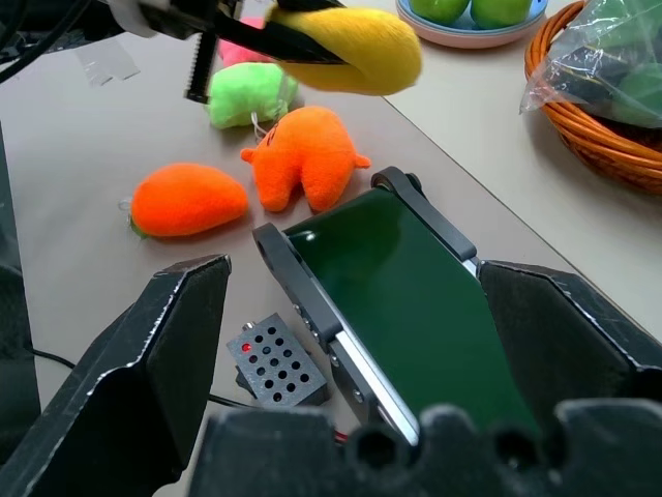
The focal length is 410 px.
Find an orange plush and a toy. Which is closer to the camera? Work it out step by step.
Orange plush: pixel (308, 150), depth: about 35.1 cm
Toy: pixel (244, 88), depth: about 39.9 cm
Depths: 35.1 < 39.9
Answer: orange plush
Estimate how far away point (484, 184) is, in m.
0.371
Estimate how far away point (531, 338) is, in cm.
7.9
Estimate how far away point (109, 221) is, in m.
0.361
